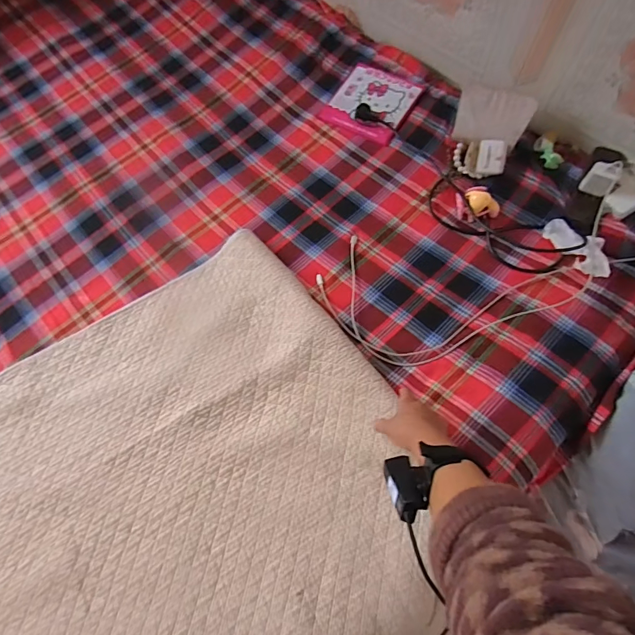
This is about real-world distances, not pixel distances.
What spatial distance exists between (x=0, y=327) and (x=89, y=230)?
0.813 feet

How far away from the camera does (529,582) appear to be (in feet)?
0.86

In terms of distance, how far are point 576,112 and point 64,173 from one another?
1079 mm

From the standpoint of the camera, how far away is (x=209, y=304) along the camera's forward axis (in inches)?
30.42

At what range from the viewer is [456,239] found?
80.3cm

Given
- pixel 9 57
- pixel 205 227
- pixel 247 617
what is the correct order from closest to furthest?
1. pixel 247 617
2. pixel 205 227
3. pixel 9 57

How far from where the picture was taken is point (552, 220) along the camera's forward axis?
773mm

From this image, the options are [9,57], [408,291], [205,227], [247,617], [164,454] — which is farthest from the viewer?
[9,57]

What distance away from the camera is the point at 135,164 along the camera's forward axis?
3.028ft

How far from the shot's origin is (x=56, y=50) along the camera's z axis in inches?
41.92

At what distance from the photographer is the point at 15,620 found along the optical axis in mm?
591

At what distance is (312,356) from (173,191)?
0.49 meters

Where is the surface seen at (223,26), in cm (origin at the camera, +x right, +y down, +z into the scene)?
(-24.2, -75.2, 106.6)

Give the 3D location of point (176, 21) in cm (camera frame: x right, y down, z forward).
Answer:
(-37.1, -78.0, 108.8)

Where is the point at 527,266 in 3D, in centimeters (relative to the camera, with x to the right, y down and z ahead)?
(39.1, -9.5, 76.7)

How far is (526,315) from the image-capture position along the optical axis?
725 millimetres

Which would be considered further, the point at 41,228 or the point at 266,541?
the point at 41,228

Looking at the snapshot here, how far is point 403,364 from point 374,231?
0.28 meters

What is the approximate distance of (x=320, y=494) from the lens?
0.64 metres

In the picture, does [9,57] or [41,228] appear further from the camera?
[9,57]

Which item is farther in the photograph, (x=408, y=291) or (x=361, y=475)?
(x=408, y=291)

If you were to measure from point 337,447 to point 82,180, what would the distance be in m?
0.79

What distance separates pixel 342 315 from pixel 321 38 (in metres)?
0.73
